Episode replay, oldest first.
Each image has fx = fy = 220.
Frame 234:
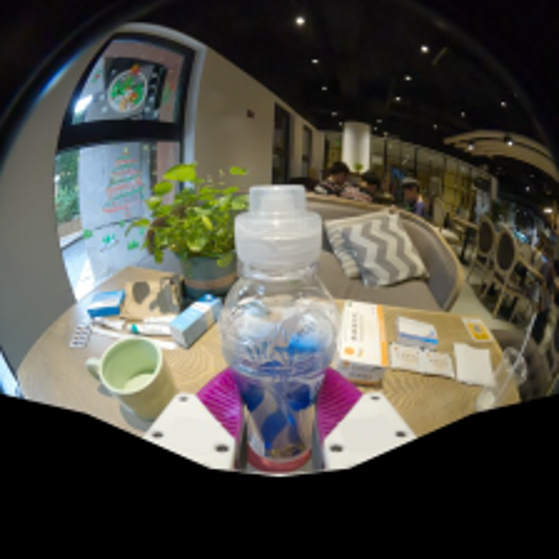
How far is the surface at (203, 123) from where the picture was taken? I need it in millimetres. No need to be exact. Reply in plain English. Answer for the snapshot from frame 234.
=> 1451 millimeters from the camera.
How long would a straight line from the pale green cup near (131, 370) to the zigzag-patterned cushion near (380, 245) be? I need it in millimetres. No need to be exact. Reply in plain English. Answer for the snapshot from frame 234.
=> That's roughly 1146 millimeters.
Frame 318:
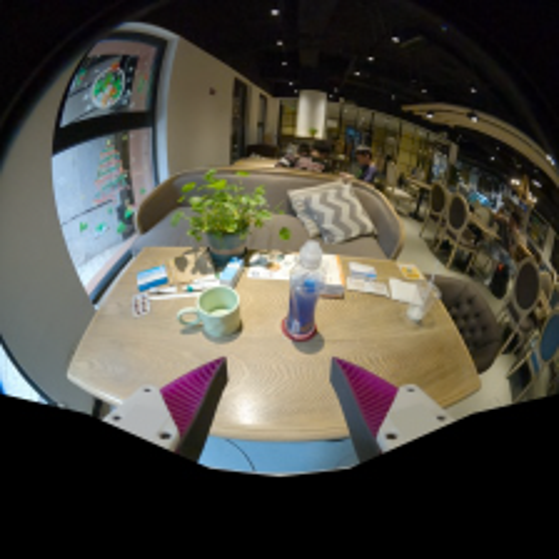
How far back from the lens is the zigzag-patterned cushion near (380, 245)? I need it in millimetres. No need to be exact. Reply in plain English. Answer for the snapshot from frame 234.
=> About 1056 millimeters from the camera.
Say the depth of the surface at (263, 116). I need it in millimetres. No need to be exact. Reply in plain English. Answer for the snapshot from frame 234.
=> It's roughly 2501 millimeters from the lens.
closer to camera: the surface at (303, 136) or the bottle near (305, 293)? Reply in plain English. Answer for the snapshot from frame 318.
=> It's the bottle near (305, 293).
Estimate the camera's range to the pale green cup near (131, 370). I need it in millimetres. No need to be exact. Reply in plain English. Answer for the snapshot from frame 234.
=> Roughly 251 millimeters.
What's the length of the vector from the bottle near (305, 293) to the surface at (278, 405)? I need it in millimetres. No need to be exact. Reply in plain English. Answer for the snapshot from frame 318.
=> Around 228 millimeters.
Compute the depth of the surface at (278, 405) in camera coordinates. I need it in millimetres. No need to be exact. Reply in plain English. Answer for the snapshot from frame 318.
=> Depth: 374 millimeters.
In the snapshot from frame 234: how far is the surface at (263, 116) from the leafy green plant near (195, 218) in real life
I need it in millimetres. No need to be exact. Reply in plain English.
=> 3094 millimeters or so.
